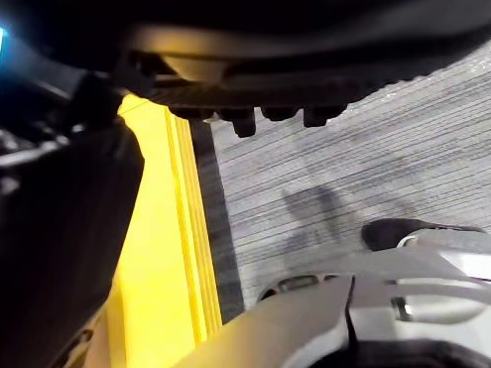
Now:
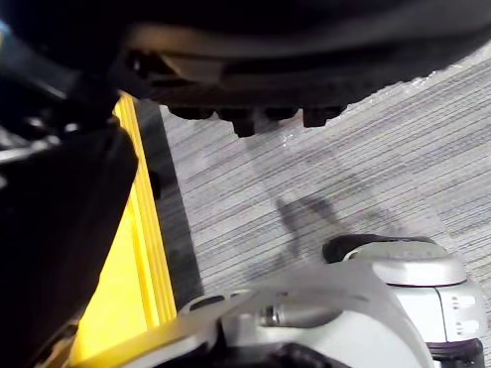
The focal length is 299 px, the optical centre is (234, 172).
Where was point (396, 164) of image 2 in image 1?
[452, 148]
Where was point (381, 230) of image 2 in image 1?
[427, 217]
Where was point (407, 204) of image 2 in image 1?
[460, 192]
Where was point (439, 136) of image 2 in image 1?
out of view
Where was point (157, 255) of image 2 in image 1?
[195, 220]
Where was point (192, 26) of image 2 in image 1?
on the gripper
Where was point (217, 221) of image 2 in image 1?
[253, 193]
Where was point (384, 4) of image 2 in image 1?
on the gripper
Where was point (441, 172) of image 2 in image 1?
out of view
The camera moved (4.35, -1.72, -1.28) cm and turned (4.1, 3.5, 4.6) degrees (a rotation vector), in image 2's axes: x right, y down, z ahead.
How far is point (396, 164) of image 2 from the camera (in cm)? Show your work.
In image 1: (452, 148)
Lens distortion: small
With the camera's turn undone = (452, 148) rotated by (-4.1, -3.5, -4.6) degrees = (423, 154)
Disparity in x = 423 − 396 = 27 px
Pixels from centre = 423 − 234 = 189 px
Depth = (focal length × move right − pixels from centre × move ahead) / disparity = (299 × 4.35 − 189 × (-1.28)) / 27 = (1300.65 − (-241.92)) / 27 = 1542.57 / 27 = 57.1 cm
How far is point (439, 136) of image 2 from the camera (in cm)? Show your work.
In image 1: out of view, so can't triangulate
Estimated depth ≈ 54.4 cm
